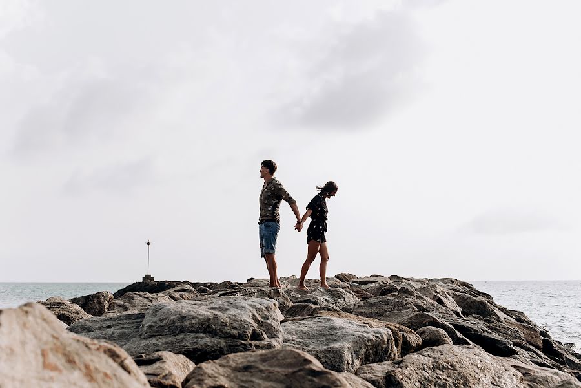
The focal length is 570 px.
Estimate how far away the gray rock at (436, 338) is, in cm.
497.3
